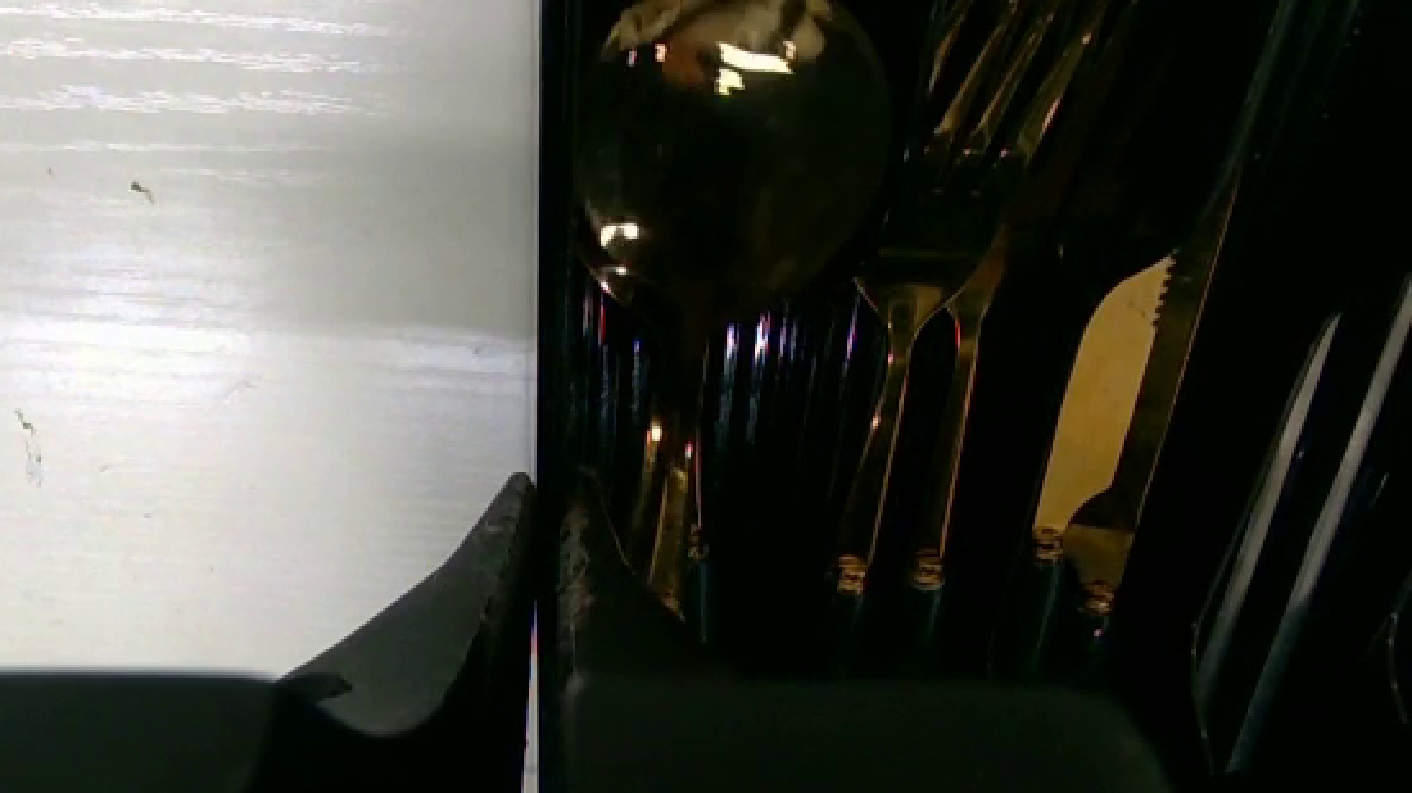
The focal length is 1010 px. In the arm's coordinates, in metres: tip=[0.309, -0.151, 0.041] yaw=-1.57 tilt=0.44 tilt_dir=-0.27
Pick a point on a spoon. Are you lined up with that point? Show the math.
Spoon: pixel (730, 152)
Going straight down, the gripper lands at: (536, 402)
Gap right in the image: about 0.028 m
Gap up in the image: about 0.046 m
Image right, in the arm's axes = (cos(yaw), sin(yaw)) = (cos(-1.57), sin(-1.57)) = (0.001, -1.000)
Image up, in the arm's axes = (-sin(yaw), cos(yaw)) = (1.000, 0.001)
Move = gap right * image right + gap up * image up = 0.028 * (0.001, -1.000) + 0.046 * (1.000, 0.001) = (0.046, -0.028) m
Target = tip + move = (0.309, -0.151) + (0.046, -0.028) = (0.355, -0.179) m
Distance to move = sqrt(0.046^2 + (-0.028)^2) = 0.054 m
Lined up (within 0.02 m)? 0.054 >= 0.02, so no
